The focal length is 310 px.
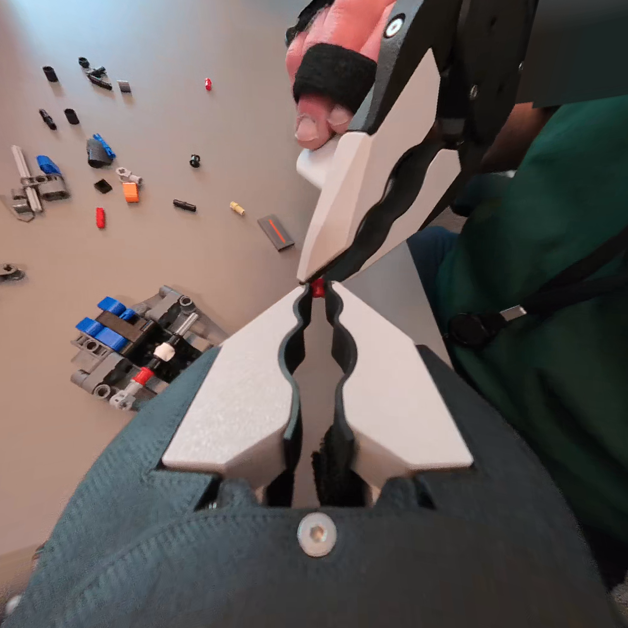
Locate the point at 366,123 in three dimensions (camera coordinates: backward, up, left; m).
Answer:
(-0.121, 0.073, -0.020)

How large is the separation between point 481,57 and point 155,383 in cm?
22.1

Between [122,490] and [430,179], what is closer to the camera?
[122,490]

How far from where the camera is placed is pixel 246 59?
13.31 inches

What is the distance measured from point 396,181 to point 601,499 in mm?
255

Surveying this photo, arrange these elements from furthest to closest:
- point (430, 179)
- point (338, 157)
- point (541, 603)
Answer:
point (430, 179) > point (338, 157) > point (541, 603)

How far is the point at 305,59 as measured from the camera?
140 millimetres

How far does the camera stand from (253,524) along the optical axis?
50 mm

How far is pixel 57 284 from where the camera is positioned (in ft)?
0.647

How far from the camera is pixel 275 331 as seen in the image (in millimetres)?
101

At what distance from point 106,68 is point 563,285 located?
0.411 m

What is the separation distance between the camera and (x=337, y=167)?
129mm

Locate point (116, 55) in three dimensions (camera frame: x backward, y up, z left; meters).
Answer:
(-0.289, 0.232, 0.178)

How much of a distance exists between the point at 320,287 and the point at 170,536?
4.54 inches

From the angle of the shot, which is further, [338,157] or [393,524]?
[338,157]

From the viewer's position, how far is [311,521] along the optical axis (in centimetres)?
5.1

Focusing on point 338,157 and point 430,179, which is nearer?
point 338,157

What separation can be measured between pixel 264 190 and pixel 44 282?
0.170 metres

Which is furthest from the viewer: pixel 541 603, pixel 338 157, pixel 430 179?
pixel 430 179

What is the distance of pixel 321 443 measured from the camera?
201 mm

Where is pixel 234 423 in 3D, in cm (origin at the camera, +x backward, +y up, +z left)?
(-7.1, -2.5, 1.8)

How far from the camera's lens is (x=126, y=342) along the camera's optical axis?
179 millimetres
